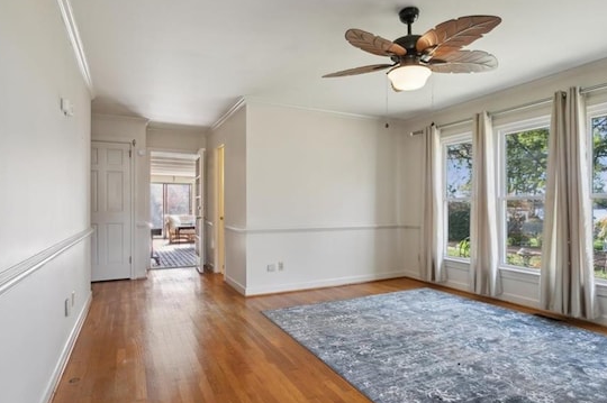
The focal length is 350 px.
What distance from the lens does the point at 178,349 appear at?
283cm

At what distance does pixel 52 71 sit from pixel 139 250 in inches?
151

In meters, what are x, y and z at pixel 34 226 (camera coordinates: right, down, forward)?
(-1.40, 0.13, 1.85)

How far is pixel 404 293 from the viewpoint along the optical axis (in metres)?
4.61

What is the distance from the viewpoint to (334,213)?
5.15 metres

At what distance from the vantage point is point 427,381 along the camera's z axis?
232cm

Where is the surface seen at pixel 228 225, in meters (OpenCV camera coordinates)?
(-1.11, 0.35, 5.27)

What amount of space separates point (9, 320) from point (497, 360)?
2984 mm

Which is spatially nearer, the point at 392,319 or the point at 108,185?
the point at 392,319

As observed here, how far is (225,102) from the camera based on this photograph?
185 inches

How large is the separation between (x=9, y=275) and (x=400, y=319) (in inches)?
125

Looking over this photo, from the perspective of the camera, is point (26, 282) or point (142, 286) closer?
point (26, 282)

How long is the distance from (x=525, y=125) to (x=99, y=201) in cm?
584

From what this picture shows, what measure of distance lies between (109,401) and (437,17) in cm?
334

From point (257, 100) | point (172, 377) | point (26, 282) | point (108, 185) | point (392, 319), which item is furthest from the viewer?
point (108, 185)

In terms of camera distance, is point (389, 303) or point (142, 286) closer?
point (389, 303)

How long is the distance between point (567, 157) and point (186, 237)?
1046 cm

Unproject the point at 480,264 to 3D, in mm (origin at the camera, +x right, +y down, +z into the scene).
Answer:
(2212, 788, 4379)

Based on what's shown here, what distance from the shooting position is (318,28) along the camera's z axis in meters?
2.74

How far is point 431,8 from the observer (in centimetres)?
247

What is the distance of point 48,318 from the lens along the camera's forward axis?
7.10ft

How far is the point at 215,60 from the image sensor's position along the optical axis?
3323 mm

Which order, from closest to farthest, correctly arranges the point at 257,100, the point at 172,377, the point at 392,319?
the point at 172,377 → the point at 392,319 → the point at 257,100
